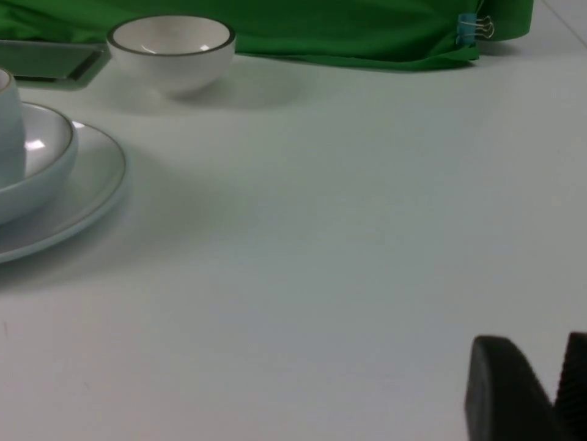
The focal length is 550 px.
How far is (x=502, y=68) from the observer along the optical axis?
607mm

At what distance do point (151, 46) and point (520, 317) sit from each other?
1.311ft

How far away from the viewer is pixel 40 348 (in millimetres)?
284

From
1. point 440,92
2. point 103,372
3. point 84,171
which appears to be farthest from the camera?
point 440,92

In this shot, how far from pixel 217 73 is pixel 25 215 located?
0.226 metres

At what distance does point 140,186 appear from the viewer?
0.395m

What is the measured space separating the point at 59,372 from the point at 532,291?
0.874ft

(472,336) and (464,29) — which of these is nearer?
(472,336)

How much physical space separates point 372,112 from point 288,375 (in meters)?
0.298

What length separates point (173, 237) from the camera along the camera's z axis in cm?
35.5

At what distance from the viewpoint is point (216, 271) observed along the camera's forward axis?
333 millimetres

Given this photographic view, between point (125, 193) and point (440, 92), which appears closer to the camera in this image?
point (125, 193)

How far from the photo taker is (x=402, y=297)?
12.73 inches

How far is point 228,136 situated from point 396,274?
194 mm

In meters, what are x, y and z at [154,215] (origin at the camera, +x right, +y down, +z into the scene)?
(-0.091, -0.003, 0.371)

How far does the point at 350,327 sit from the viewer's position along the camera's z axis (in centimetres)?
30.3

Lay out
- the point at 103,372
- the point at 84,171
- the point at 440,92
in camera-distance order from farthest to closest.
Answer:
1. the point at 440,92
2. the point at 84,171
3. the point at 103,372

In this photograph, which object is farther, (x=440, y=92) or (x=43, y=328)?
(x=440, y=92)

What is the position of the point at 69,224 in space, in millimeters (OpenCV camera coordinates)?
(-131, 2, 335)

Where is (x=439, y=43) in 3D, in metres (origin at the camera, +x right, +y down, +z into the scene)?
(0.161, -0.194, 0.605)

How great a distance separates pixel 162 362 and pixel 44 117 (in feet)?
0.616

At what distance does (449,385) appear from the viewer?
277 mm

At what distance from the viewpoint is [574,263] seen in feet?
1.165
